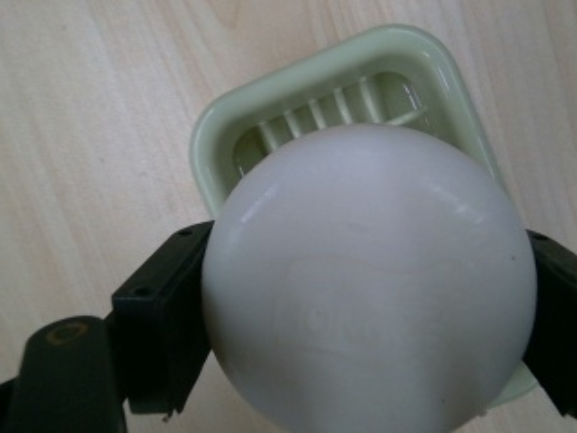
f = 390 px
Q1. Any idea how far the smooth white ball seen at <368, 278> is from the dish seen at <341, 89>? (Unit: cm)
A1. roughly 7.8 centimetres

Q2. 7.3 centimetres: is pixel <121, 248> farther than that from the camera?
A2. yep

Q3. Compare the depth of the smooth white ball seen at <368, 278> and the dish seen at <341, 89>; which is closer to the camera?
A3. the smooth white ball

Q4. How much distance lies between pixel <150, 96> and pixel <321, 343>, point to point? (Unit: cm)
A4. roughly 12.1 centimetres

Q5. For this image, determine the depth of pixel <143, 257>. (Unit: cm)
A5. roughly 15.9 centimetres

